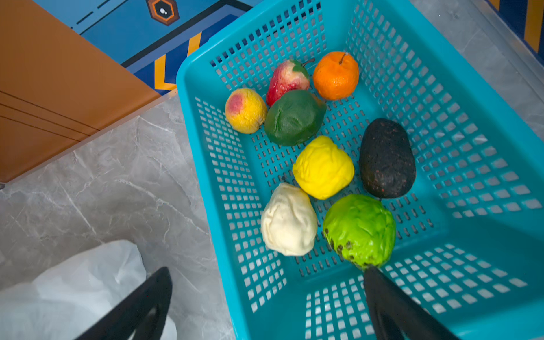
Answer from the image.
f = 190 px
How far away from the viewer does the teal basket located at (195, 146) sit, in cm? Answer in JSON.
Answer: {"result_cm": 22.9}
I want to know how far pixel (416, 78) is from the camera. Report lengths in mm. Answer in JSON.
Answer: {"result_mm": 211}
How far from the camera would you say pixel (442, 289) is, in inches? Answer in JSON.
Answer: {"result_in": 6.4}
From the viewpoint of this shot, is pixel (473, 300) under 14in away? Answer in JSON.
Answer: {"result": true}
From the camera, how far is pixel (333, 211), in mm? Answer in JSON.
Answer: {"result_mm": 213}
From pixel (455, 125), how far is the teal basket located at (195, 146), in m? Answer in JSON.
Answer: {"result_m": 0.263}
